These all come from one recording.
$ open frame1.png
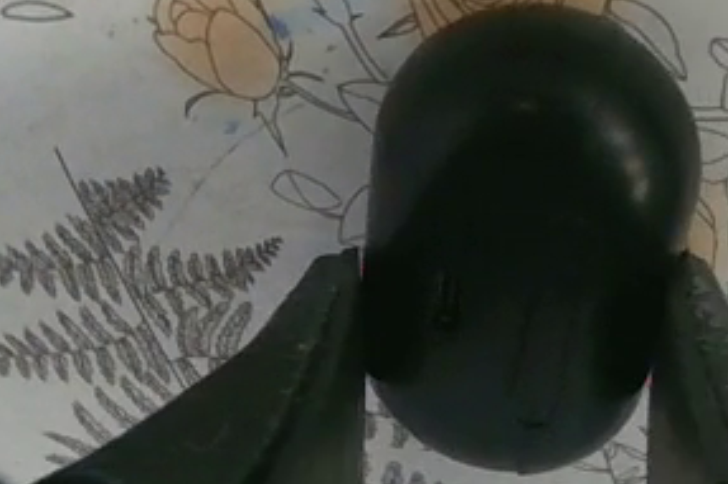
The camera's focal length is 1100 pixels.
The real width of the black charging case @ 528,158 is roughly 4 centimetres.
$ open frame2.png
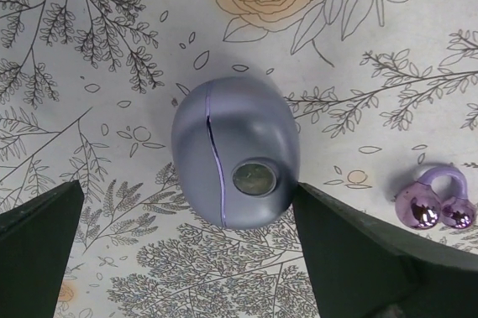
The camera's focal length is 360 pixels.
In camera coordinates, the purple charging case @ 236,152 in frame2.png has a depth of 13 centimetres.
